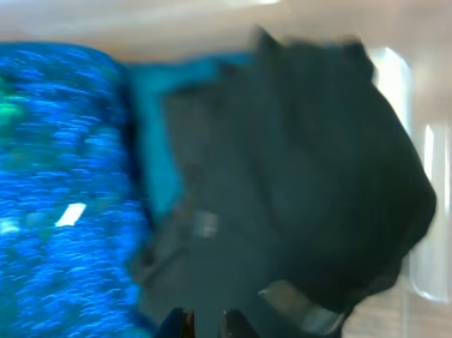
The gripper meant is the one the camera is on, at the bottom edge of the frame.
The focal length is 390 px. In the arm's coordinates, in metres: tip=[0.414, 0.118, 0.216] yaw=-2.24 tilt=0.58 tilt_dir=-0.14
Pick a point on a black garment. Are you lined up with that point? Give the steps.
Black garment: at (305, 177)
Spot straight below the gripper: (269, 272)
Error right in the picture ≈ 0.017 m
Error up in the picture ≈ 0.045 m
Picture right, in the arm's axes = (cos(yaw), sin(yaw)) = (cos(-2.24), sin(-2.24)) = (-0.620, -0.784)
Picture up, in the arm's axes = (-sin(yaw), cos(yaw)) = (0.784, -0.620)
Move = error right × picture right + error up × picture up = 0.017 × (-0.620, -0.784) + 0.045 × (0.784, -0.620) = (0.025, -0.041) m
Goal = tip + move = (0.414, 0.118) + (0.025, -0.041) = (0.439, 0.077) m
Distance to move = √(0.025² + (-0.041)²) = 0.048 m
Lined up (within 0.02 m)? 0.048 ≥ 0.02, so no
